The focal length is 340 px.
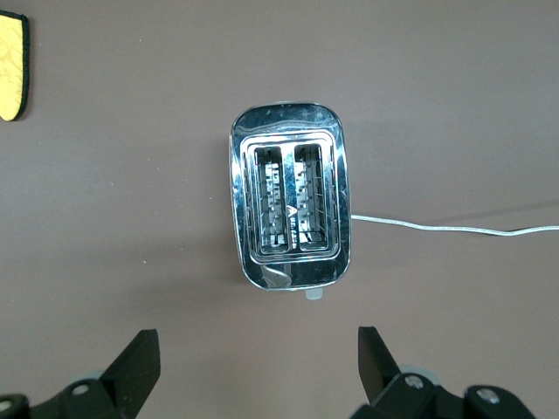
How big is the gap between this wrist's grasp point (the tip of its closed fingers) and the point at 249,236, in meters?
0.278

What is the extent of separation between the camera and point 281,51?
0.593m

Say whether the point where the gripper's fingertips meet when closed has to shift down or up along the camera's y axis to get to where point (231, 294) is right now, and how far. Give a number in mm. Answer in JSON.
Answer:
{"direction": "down", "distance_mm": 96}

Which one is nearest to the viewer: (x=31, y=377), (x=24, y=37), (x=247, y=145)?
(x=247, y=145)

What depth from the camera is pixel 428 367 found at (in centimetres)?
64.3

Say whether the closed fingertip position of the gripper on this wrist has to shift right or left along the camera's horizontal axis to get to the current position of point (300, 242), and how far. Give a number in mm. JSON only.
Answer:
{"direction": "right", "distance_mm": 35}

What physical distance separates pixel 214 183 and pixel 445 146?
422 mm

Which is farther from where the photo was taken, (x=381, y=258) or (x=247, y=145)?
(x=381, y=258)

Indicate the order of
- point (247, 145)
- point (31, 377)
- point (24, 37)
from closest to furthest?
point (247, 145), point (24, 37), point (31, 377)

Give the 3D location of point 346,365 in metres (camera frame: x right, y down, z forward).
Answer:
(0.123, 0.295, 0.641)

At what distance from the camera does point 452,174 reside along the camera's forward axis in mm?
611

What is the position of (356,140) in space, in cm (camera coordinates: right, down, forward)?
(13.5, -12.7, 60.6)

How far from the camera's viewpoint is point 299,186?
1.610 feet

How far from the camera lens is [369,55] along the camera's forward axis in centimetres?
59.4

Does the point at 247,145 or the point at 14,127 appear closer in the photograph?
the point at 247,145

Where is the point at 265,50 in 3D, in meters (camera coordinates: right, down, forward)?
(-0.028, -0.283, 0.592)

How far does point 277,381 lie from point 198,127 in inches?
19.58

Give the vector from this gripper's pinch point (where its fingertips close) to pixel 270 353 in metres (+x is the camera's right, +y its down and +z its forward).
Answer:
(-0.011, 0.210, 0.474)

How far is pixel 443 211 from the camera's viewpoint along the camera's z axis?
2.024 ft

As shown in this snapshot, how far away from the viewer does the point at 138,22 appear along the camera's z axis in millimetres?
588

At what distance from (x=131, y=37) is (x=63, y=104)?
17.0cm

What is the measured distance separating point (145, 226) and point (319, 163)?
35.3 cm

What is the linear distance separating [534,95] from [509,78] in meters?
0.054

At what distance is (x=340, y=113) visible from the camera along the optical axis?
602 millimetres

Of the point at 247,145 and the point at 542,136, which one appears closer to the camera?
the point at 247,145

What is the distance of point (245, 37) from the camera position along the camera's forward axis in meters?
0.591

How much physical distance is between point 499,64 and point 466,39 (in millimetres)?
73
